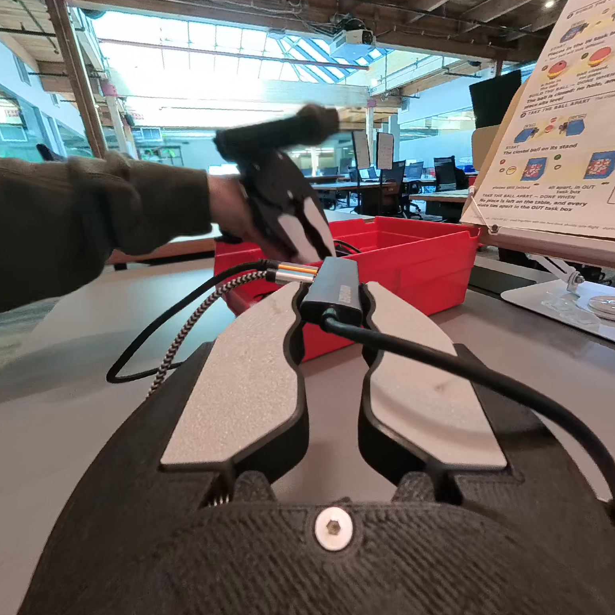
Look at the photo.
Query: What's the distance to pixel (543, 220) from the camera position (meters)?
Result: 0.317 m.
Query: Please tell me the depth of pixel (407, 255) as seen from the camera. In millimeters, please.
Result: 332 mm.
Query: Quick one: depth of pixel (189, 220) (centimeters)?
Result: 34.3 cm.
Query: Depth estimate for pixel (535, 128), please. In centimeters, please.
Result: 35.5 cm.
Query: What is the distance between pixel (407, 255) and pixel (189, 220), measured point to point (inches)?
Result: 9.1 in.
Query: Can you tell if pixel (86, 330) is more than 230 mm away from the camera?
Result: Yes.
